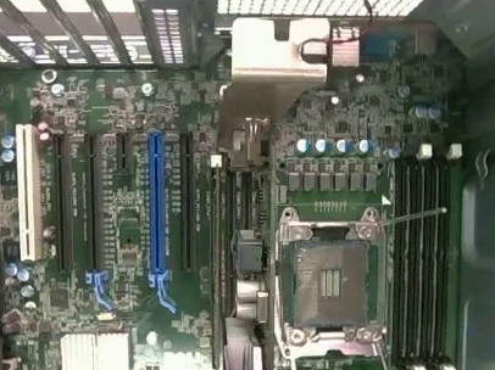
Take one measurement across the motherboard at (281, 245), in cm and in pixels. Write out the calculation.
Actual size ≈ 30.6 cm
Opposite edges: (3, 262), (457, 235)
Size in the image = √((457 - 3)² + (262 - 235)²) = 455 px
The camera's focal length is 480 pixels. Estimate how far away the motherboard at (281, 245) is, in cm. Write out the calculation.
Distance = focal length · actual size / size in the image = 480 · 30.6 / 455 = 32.3 cm
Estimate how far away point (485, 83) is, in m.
0.30
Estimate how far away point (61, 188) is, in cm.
31.2
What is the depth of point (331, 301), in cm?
32.7
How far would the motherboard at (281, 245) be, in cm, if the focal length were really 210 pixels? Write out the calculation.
Distance = focal length · actual size / size in the image = 210 · 30.6 / 455 = 14.1 cm
